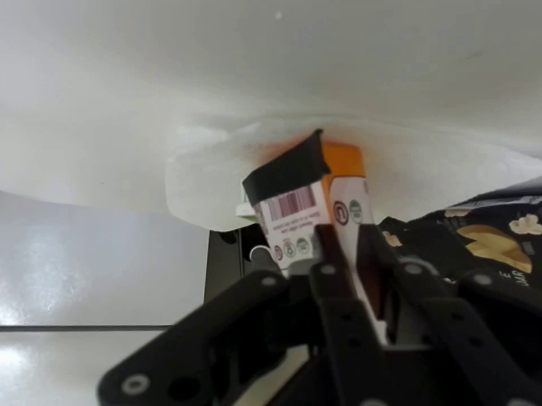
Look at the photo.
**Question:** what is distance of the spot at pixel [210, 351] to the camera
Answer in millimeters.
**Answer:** The spot at pixel [210, 351] sits about 93 mm away.

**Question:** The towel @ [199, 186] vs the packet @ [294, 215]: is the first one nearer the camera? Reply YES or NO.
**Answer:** NO

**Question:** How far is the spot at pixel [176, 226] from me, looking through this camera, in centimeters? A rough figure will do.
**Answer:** 124 cm or so.

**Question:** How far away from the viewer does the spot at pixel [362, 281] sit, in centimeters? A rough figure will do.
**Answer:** Close to 16 cm.

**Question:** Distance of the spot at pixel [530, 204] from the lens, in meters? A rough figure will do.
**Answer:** The camera is 0.28 m from the spot at pixel [530, 204].

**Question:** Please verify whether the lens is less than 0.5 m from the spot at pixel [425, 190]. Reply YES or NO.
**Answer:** YES

